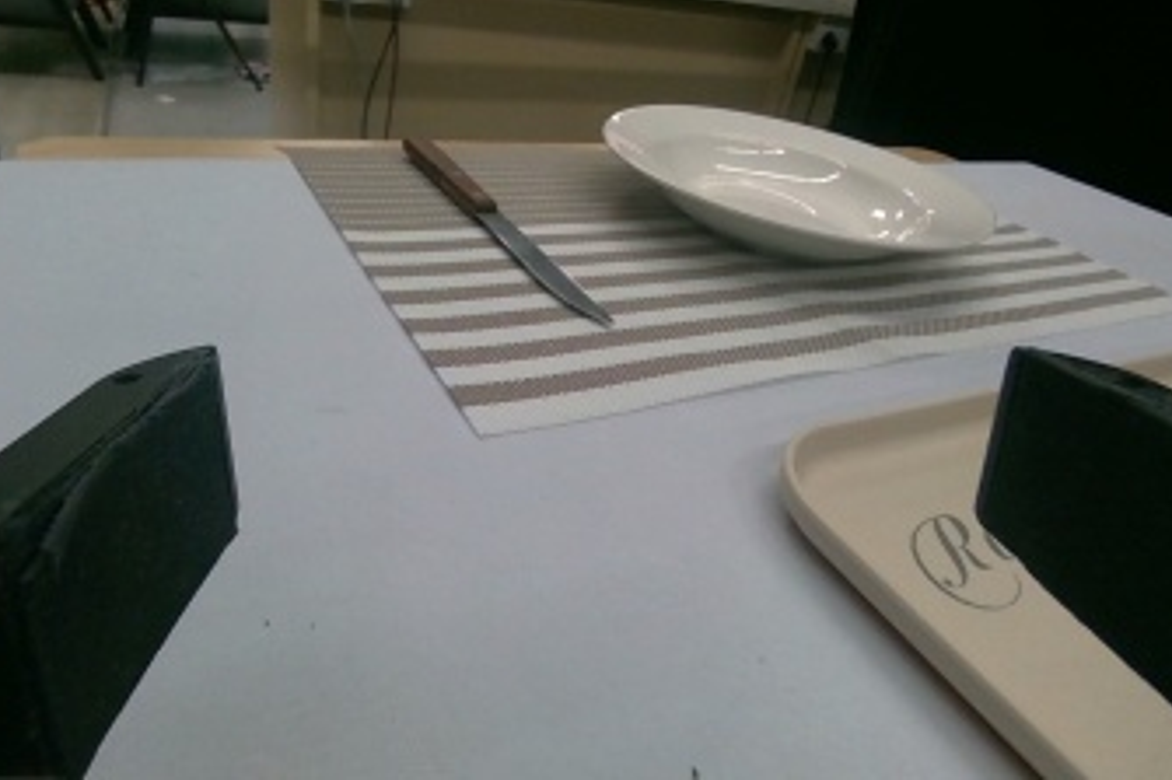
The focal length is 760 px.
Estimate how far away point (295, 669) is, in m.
0.159
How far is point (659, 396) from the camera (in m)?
0.266
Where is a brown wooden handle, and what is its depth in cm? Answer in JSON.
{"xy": [435, 162], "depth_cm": 41.3}
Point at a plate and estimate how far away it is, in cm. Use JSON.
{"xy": [788, 187], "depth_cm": 47.6}
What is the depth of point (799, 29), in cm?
187.5
